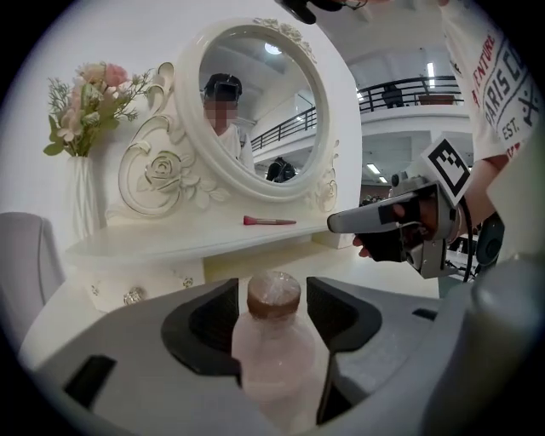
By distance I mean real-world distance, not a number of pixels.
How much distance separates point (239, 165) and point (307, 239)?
0.355 meters

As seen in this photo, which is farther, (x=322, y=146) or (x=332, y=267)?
(x=322, y=146)

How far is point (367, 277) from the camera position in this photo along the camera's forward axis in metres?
0.251

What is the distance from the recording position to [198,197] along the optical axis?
0.231 m

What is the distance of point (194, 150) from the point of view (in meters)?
0.204

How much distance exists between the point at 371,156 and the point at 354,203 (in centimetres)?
397.7

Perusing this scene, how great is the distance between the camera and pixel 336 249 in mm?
406

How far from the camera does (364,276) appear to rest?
0.255 meters

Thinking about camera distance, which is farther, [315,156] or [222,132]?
[315,156]

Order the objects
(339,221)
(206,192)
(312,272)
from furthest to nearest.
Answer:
(312,272) → (206,192) → (339,221)

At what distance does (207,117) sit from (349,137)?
28.37 inches

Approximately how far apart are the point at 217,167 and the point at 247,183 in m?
0.073

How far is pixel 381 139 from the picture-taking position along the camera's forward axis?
2.098m

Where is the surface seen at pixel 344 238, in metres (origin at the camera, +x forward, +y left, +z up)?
(0.403, -0.242, -0.073)

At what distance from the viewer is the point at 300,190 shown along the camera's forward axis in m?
0.389

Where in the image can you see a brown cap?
[273,295]

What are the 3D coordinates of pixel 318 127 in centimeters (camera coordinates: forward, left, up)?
(45.3, -18.8, 37.0)

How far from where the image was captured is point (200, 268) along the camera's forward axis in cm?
15.0
